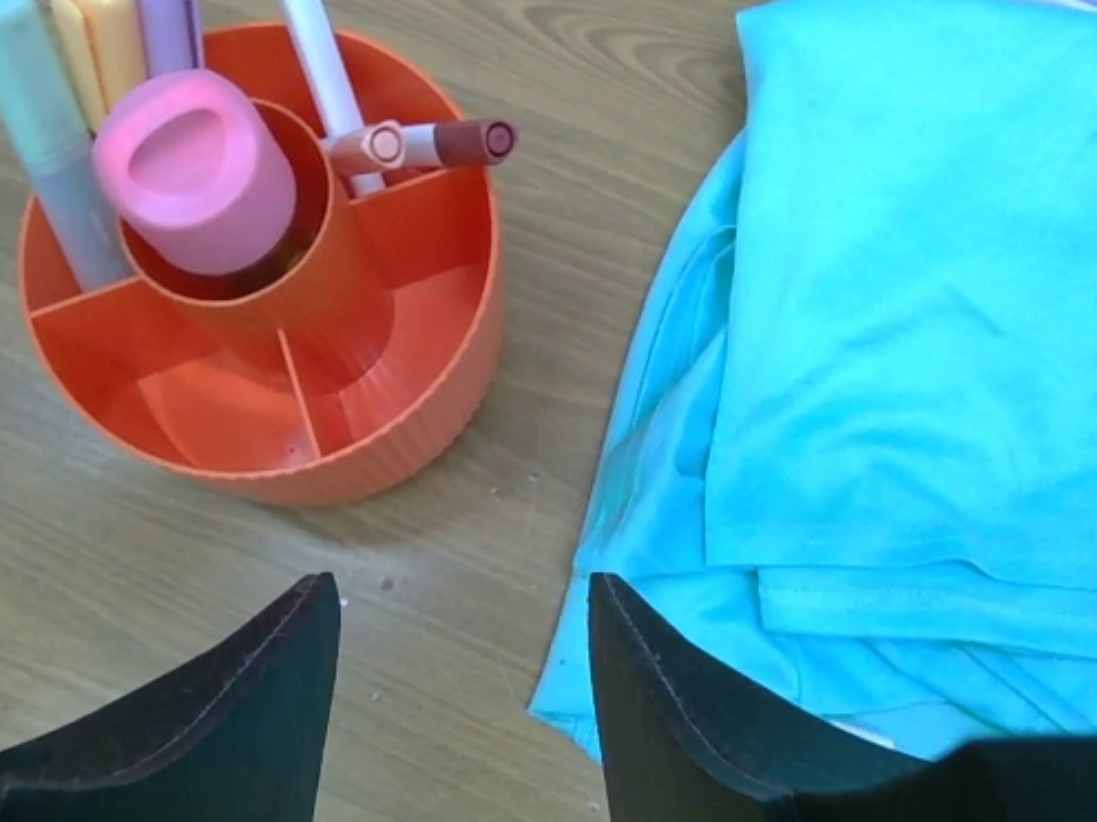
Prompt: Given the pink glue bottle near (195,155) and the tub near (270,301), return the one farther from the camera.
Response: the tub

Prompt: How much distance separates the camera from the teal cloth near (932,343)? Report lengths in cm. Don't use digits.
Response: thirty-two centimetres

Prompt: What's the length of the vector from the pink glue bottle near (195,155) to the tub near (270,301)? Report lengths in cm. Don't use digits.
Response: five centimetres

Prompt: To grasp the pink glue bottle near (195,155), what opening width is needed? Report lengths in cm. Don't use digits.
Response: four centimetres

